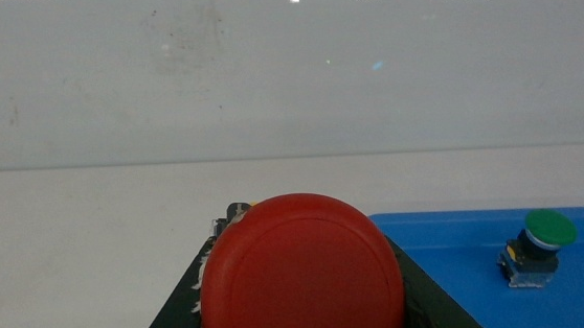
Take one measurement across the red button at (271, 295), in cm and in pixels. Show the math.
Physical span ≈ 3.4 cm
Opposite edges: (201, 295), (403, 295)
Span in pixels = 403 - 201 = 202 px
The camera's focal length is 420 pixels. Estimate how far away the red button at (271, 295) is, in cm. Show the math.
Depth = focal length · physical span / span in pixels = 420 · 3.4 / 202 = 7.1 cm
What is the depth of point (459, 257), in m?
0.415
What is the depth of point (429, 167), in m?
0.533
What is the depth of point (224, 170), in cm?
53.6
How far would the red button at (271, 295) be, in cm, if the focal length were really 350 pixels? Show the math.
Depth = focal length · physical span / span in pixels = 350 · 3.4 / 202 = 5.9 cm
